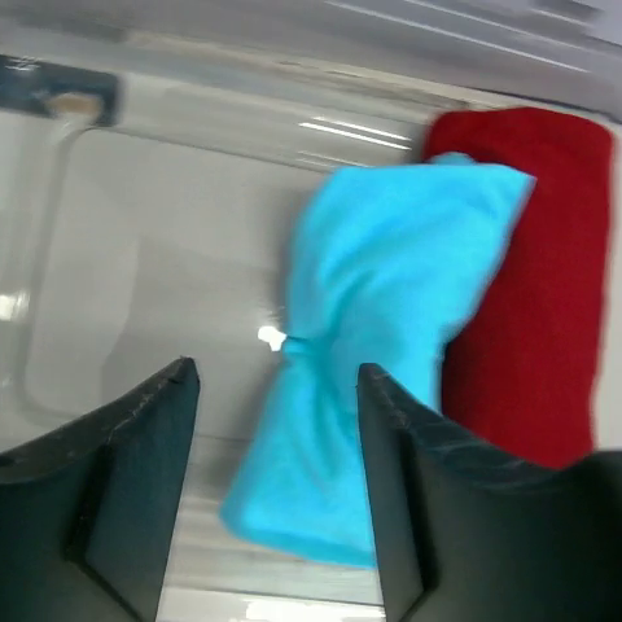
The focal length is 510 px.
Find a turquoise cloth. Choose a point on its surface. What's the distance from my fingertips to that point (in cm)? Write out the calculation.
Where the fingertips would meet: pixel (275, 373), depth ≈ 14.9 cm
Turquoise cloth: pixel (399, 245), depth ≈ 25.2 cm
Forward = object depth - fingertip depth = 25.2 - 14.9 = 10.3 cm
Right of the fingertips ≈ 5.8 cm
Down from the fingertips ≈ -5.2 cm
Total distance = √(forward² + right² + down²) = √(10.3² + 5.8² + (-5.2)²) = 12.9 cm
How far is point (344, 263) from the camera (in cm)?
26.0
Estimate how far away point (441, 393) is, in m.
0.282
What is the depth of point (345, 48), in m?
0.292
